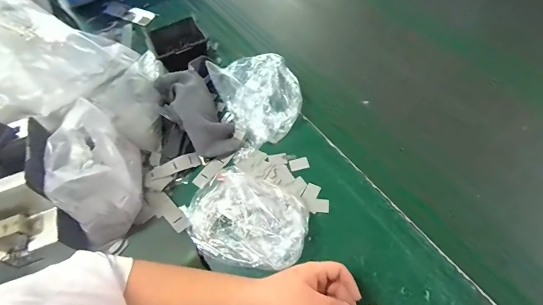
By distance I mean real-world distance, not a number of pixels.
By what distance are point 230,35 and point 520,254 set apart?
113.8 cm

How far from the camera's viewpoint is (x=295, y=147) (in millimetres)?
600

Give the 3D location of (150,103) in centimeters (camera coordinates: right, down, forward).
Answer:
(-21.9, -9.0, 59.3)

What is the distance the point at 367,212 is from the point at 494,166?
2.827ft

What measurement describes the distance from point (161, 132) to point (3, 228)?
0.886 ft

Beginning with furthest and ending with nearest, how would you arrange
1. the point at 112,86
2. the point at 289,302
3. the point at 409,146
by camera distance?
the point at 409,146
the point at 112,86
the point at 289,302

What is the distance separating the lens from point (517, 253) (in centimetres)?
103.5

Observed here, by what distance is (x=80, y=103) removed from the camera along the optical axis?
1.617 feet

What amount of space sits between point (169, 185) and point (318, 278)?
30.1 cm

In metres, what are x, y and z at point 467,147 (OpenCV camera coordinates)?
(0.697, -0.020, 1.162)

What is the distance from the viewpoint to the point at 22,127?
474 mm

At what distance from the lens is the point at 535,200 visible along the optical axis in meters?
1.05

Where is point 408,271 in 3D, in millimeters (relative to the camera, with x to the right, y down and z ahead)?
(192, 167, 459)

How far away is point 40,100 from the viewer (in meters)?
0.48

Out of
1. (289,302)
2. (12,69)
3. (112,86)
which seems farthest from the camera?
(112,86)

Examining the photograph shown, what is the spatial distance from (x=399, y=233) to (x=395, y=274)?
6.1cm

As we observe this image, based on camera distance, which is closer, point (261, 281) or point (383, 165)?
point (261, 281)

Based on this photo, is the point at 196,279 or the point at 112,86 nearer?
the point at 196,279

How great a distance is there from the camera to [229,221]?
20.88 inches

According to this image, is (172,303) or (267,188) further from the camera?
(267,188)

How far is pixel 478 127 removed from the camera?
1142mm

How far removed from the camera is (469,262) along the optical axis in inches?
43.52

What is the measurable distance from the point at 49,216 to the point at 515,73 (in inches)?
49.86
